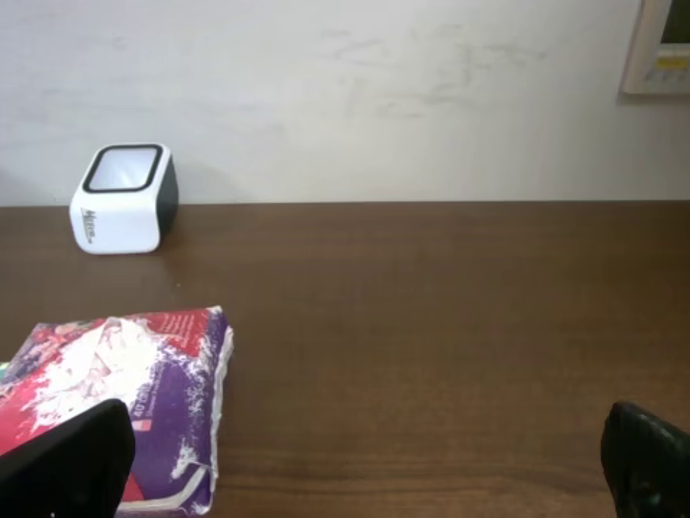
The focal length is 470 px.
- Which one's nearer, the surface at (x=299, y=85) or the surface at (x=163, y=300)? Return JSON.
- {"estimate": "surface at (x=163, y=300)"}
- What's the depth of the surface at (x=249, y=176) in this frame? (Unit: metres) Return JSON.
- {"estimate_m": 0.621}
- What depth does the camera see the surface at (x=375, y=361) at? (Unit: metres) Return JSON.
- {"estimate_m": 0.361}
